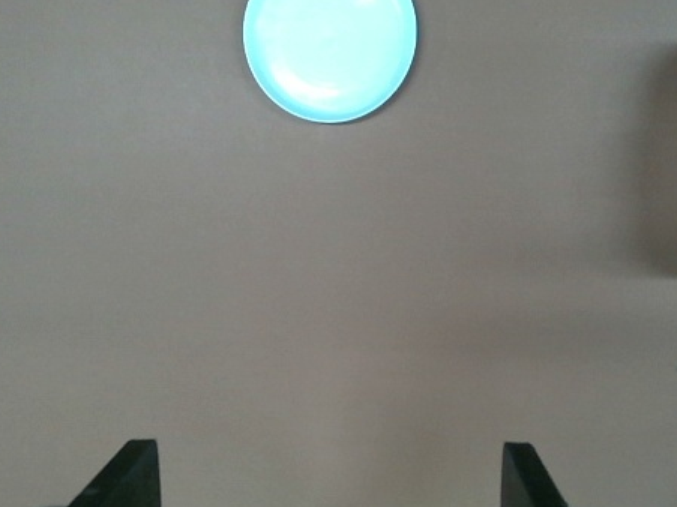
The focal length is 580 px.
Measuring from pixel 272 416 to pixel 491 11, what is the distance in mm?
531

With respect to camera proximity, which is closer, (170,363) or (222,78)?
(222,78)

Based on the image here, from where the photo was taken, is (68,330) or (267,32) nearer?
(267,32)

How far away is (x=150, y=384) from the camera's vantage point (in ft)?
2.385

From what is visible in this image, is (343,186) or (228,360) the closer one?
(343,186)

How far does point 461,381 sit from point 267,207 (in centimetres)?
30.7

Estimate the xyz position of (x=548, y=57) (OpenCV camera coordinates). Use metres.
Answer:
(0.227, -0.211, 0.616)

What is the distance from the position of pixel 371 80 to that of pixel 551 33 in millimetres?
199

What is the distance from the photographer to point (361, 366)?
69.6cm

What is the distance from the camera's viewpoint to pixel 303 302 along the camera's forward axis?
2.260ft

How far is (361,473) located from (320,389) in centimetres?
12.0

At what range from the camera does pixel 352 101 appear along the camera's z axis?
25.00 inches

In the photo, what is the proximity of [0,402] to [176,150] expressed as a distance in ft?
1.309

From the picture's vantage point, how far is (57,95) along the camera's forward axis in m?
0.676

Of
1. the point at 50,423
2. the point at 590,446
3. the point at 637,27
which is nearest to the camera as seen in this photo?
the point at 637,27

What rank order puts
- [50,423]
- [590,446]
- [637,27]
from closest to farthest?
1. [637,27]
2. [590,446]
3. [50,423]

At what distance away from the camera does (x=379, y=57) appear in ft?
2.057

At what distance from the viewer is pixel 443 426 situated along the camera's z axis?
2.292ft

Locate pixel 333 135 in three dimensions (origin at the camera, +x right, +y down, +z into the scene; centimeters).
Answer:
(-0.5, -13.2, 65.3)

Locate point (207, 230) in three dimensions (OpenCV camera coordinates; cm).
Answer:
(-15.1, -2.7, 68.6)

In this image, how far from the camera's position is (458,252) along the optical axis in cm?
66.1

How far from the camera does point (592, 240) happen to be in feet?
2.111

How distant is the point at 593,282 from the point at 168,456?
1.838ft
